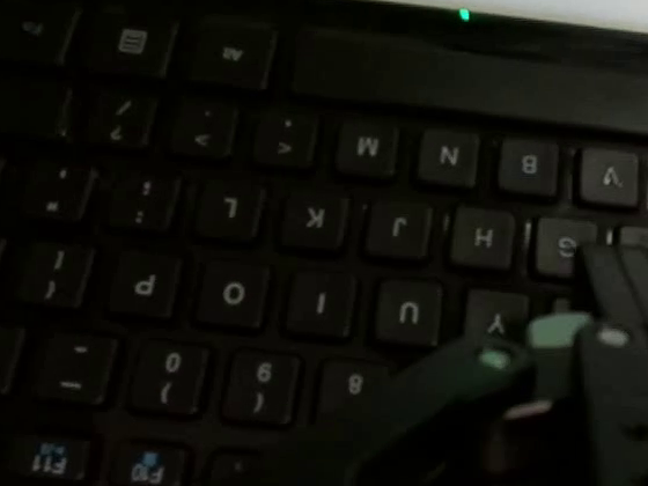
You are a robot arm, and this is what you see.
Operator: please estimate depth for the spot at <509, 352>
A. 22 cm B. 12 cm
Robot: B. 12 cm
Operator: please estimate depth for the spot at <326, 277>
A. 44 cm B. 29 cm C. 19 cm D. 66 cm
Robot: C. 19 cm
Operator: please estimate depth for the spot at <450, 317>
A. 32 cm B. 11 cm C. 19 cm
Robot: C. 19 cm
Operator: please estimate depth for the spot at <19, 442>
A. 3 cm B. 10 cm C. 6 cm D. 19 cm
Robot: D. 19 cm
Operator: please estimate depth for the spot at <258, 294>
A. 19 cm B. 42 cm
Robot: A. 19 cm
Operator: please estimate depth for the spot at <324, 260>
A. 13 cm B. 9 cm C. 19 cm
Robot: C. 19 cm
